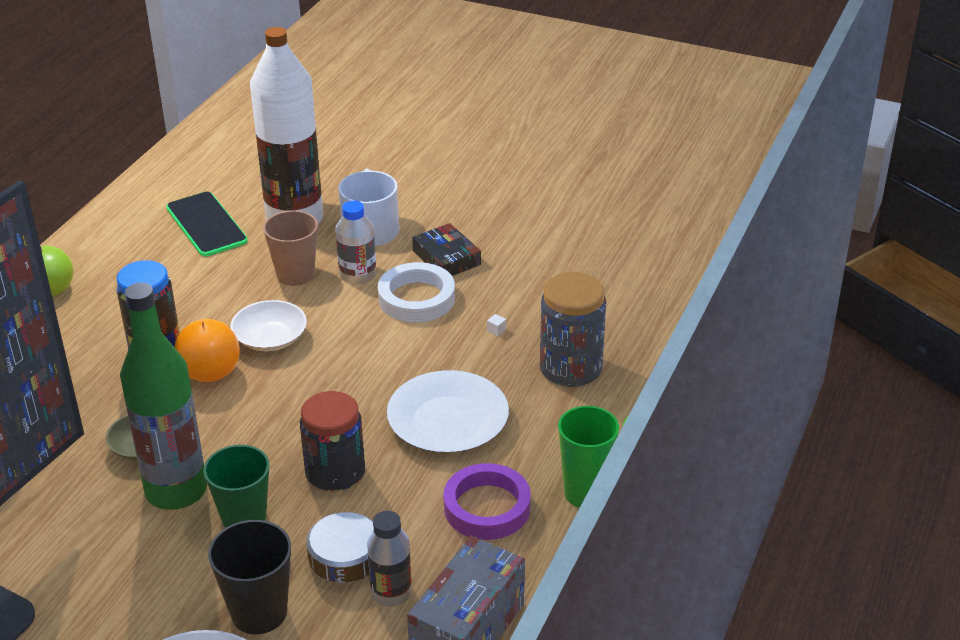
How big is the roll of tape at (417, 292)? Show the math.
Real size ≈ 10.6 cm
Edge pixels: (378, 292), (454, 292)
Size in pixels = 454 - 378 = 76 px
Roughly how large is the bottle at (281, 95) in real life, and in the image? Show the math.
Real size ≈ 27.9 cm
Edge pixels: (276, 27), (292, 210)
Size in pixels = √((292 - 276)² + (210 - 27)²) = 184 px
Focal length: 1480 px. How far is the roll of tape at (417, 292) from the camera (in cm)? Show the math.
Distance from the camera = focal length · real size / size in pixels = 1480 · 10.6 / 76 = 206.4 cm
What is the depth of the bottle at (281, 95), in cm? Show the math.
Distance from the camera = focal length · real size / size in pixels = 1480 · 27.9 / 184 = 224.4 cm
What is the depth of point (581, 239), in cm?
220.2
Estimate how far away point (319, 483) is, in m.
1.780
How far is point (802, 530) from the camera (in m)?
2.688
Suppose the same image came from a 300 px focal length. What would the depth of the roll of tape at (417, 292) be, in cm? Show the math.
Distance from the camera = focal length · real size / size in pixels = 300 · 10.6 / 76 = 41.8 cm
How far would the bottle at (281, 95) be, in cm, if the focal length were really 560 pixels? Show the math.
Distance from the camera = focal length · real size / size in pixels = 560 · 27.9 / 184 = 84.9 cm
